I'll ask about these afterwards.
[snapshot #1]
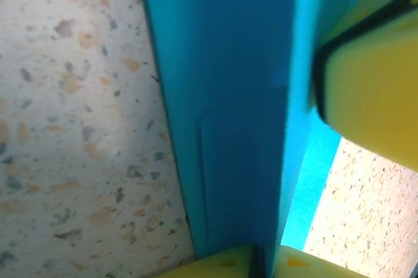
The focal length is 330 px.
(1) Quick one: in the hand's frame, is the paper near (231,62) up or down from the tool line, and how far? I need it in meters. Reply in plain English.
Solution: Viewed through the wrist-mounted camera, the paper near (231,62) is displaced vertically from the gripper's boresight by 0.057 metres up.
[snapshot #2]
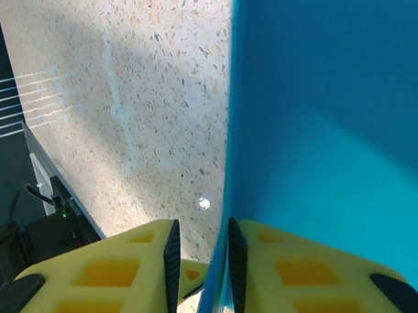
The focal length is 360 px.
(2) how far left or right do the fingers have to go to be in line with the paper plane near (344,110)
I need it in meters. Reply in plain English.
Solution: The sideways correction needed to align the end effector with the paper plane near (344,110) is 0.041 metres to the right.
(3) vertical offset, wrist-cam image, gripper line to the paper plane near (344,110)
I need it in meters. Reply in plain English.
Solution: The vertical component of the paper plane near (344,110)'s offset from the gripper axis, in the wrist image, is 0.024 metres up.
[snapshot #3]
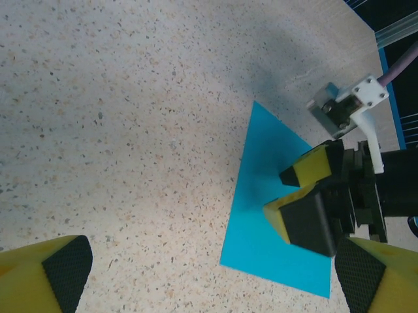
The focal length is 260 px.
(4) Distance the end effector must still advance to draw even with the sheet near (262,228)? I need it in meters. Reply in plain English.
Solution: The remaining forward travel before the fingers are even with the sheet near (262,228) is 0.140 metres.
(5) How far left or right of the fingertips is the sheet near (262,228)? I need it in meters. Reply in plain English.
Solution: Measured left/right from the fingertips, the sheet near (262,228) sits 0.053 metres to the right.
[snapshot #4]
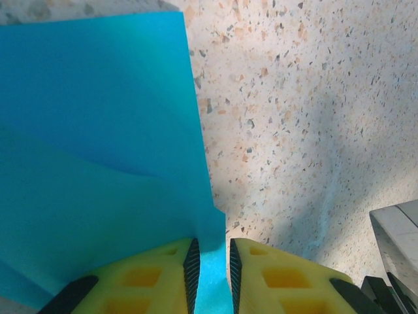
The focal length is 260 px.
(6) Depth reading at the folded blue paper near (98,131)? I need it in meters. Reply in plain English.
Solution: Along the camera's viewing axis, the folded blue paper near (98,131) is 0.060 metres out.
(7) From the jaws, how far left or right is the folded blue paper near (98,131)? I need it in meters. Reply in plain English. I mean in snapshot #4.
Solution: The horizontal offset in the image from the tool tip to the folded blue paper near (98,131) is 0.027 metres to the left.
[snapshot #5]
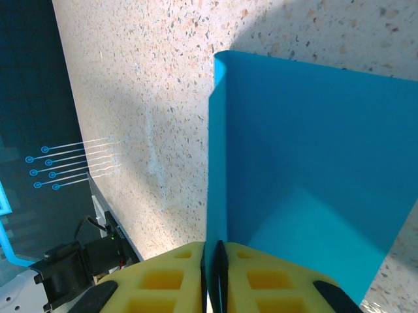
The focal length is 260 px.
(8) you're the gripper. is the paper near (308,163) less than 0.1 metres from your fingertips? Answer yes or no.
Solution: yes
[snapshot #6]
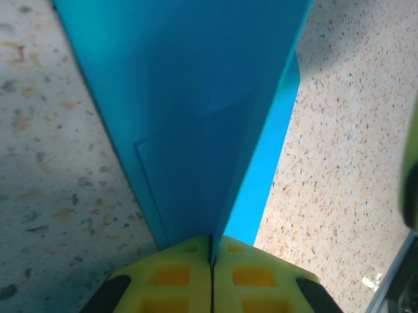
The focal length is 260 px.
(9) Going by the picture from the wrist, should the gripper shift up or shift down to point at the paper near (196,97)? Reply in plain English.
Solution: For the fingers to point right at the paper near (196,97), the wrist-cam view says move up.
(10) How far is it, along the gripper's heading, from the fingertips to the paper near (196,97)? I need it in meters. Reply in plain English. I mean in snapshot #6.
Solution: Ignoring sideways offset, the paper near (196,97) is ahead of the fingertips along the tool axis by 0.017 metres.
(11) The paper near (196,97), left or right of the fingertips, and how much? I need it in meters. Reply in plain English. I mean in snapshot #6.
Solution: The lateral move that lines the hand up with the paper near (196,97) is 0.006 metres to the left.
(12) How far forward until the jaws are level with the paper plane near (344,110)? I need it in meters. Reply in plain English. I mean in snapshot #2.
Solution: Along the tool axis, the paper plane near (344,110) sits beyond the tool tip by 0.026 metres.
